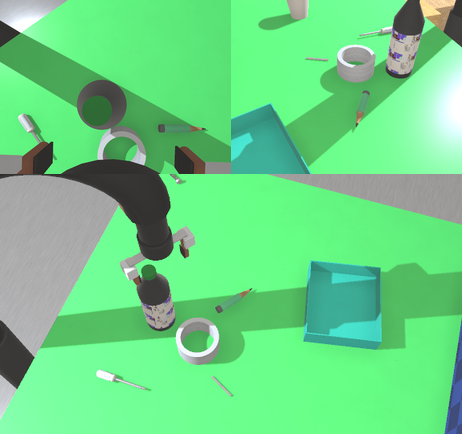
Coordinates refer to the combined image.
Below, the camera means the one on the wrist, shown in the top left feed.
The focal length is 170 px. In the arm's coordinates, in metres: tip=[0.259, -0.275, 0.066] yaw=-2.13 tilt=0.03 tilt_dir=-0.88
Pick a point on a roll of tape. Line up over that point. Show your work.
Roll of tape: at (124, 133)
Spot straight below the gripper: (114, 126)
Offset right in the picture ≈ 0.023 m
Offset up in the picture ≈ -0.036 m
Picture right, in the arm's axes = (cos(yaw), sin(yaw)) = (cos(-2.13), sin(-2.13)) = (-0.531, -0.848)
Picture up, in the arm's axes = (-sin(yaw), cos(yaw)) = (0.848, -0.531)
Move = offset right * picture right + offset up * picture up = 0.023 * (-0.531, -0.848) + (-0.036) * (0.848, -0.531) = (-0.043, 0.000) m
Target = tip + move = (0.259, -0.275) + (-0.043, 0.000) = (0.216, -0.275) m
Length of the move = sqrt((-0.043)^2 + 0.000^2) = 0.043 m
Lined up to begin with (within 0.02 m)? 0.043 >= 0.02, so no
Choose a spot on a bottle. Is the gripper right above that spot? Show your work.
Bottle: at (100, 106)
Spot straight below the gripper: (114, 126)
Offset right in the picture ≈ -0.014 m
Offset up in the picture ≈ 0.034 m
Picture right, in the arm's axes = (cos(yaw), sin(yaw)) = (cos(-2.13), sin(-2.13)) = (-0.531, -0.848)
Picture up, in the arm's axes = (-sin(yaw), cos(yaw)) = (0.848, -0.531)
Move = offset right * picture right + offset up * picture up = -0.014 * (-0.531, -0.848) + 0.034 * (0.848, -0.531) = (0.036, -0.006) m
Target = tip + move = (0.259, -0.275) + (0.036, -0.006) = (0.295, -0.281) m
Length of the move = sqrt(0.036^2 + (-0.006)^2) = 0.036 m
Lined up (within 0.02 m)? 0.036 >= 0.02, so no
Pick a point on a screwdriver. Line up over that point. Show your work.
Screwdriver: at (28, 125)
Spot straight below the gripper: (114, 126)
Offset right in the picture ≈ -0.186 m
Offset up in the picture ≈ -0.035 m
Picture right, in the arm's axes = (cos(yaw), sin(yaw)) = (cos(-2.13), sin(-2.13)) = (-0.531, -0.848)
Picture up, in the arm's axes = (-sin(yaw), cos(yaw)) = (0.848, -0.531)
Move = offset right * picture right + offset up * picture up = -0.186 * (-0.531, -0.848) + (-0.035) * (0.848, -0.531) = (0.069, 0.176) m
Target = tip + move = (0.259, -0.275) + (0.069, 0.176) = (0.328, -0.099) m
Length of the move = sqrt(0.069^2 + 0.176^2) = 0.189 m
Lined up to begin with (within 0.02 m)? 0.189 >= 0.02, so no
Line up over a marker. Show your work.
Marker: at (178, 128)
Spot straight below the gripper: (114, 126)
Offset right in the picture ≈ 0.141 m
Offset up in the picture ≈ -0.030 m
Picture right, in the arm's axes = (cos(yaw), sin(yaw)) = (cos(-2.13), sin(-2.13)) = (-0.531, -0.848)
Picture up, in the arm's axes = (-sin(yaw), cos(yaw)) = (0.848, -0.531)
Move = offset right * picture right + offset up * picture up = 0.141 * (-0.531, -0.848) + (-0.030) * (0.848, -0.531) = (-0.100, -0.104) m
Target = tip + move = (0.259, -0.275) + (-0.100, -0.104) = (0.159, -0.379) m
Length of the move = sqrt((-0.100)^2 + (-0.104)^2) = 0.144 m
Lined up to begin with (within 0.02 m)? 0.144 >= 0.02, so no
